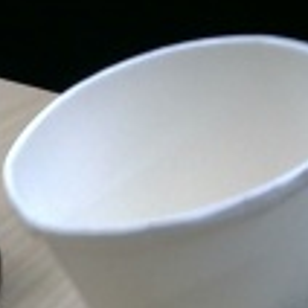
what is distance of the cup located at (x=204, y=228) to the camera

0.124 metres

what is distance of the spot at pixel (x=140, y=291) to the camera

0.135 metres

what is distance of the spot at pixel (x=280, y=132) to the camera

0.175 metres

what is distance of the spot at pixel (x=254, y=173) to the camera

0.181 metres

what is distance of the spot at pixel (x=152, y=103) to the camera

0.181 metres

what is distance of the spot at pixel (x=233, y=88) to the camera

0.179 metres

